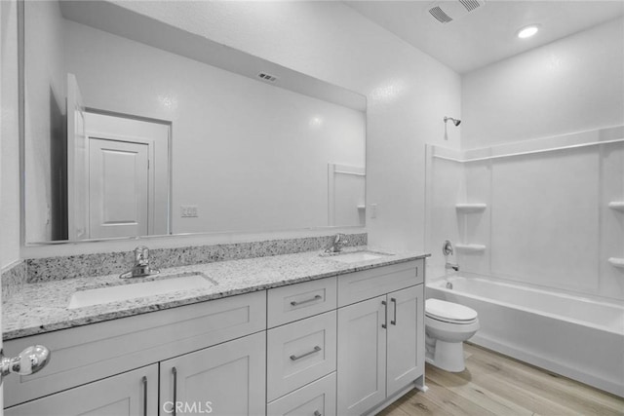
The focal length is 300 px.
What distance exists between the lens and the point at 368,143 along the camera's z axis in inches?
92.6

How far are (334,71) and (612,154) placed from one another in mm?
2308

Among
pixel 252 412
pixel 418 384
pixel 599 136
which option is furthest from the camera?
pixel 599 136

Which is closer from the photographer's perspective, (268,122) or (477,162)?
(268,122)

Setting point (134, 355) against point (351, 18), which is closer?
point (134, 355)

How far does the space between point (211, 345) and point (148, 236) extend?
667 mm

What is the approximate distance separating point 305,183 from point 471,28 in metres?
1.96

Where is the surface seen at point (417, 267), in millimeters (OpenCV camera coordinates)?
(681, 383, 1926)

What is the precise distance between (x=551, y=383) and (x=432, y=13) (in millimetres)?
2797

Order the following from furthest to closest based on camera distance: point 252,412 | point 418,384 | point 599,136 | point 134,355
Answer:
point 599,136 > point 418,384 > point 252,412 > point 134,355

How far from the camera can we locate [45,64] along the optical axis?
3.97 ft

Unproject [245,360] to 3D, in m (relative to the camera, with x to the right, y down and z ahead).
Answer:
(-0.25, 0.58, 1.13)

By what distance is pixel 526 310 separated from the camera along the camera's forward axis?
234cm

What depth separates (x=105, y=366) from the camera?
2.82 ft

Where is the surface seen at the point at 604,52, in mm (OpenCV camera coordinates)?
(2359, -1256, 2410)

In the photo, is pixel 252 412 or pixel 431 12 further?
pixel 431 12

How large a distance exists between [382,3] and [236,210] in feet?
6.14

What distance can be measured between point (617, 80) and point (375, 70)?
1897 mm

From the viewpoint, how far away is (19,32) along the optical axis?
108cm

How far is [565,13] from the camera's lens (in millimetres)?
2275

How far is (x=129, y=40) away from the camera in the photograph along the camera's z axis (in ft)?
4.56

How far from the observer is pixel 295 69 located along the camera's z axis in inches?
75.9

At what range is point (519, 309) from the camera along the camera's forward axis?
237cm
